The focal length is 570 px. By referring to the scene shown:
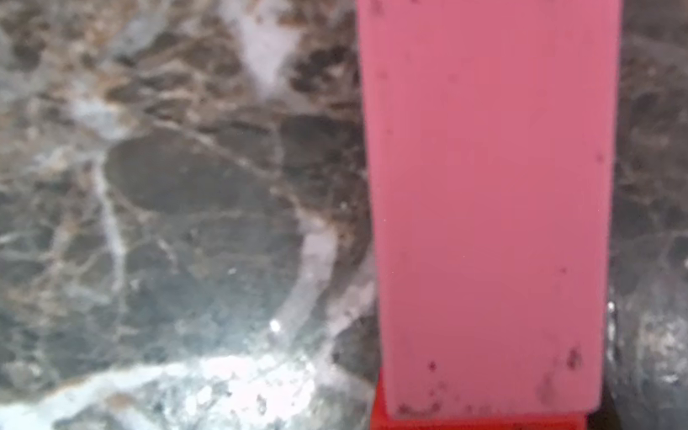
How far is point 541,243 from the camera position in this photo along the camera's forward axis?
2.58 inches

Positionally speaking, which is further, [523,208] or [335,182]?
[335,182]

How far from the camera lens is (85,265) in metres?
0.10

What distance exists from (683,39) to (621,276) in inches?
1.34

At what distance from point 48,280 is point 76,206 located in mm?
12

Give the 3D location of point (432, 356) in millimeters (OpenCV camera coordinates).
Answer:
(12, 17, 74)

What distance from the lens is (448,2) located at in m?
0.06

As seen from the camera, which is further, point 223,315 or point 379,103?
point 223,315

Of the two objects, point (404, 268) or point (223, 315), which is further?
point (223, 315)

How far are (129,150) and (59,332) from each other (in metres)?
0.03

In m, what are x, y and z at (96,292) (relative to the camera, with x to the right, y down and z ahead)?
(-0.035, 0.010, 0.098)

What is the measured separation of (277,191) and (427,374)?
3.2 cm

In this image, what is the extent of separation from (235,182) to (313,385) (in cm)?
3.3

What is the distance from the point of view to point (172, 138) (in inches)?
3.43

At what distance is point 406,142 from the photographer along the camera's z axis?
6.5 centimetres

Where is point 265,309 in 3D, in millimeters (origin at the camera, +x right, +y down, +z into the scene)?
(-10, 13, 94)

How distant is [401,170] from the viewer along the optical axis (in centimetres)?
6.6

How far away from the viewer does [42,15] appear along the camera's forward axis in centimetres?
8.5

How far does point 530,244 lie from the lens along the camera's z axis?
0.07 m

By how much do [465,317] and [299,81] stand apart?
3.7 centimetres

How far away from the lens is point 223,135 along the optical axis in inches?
3.37
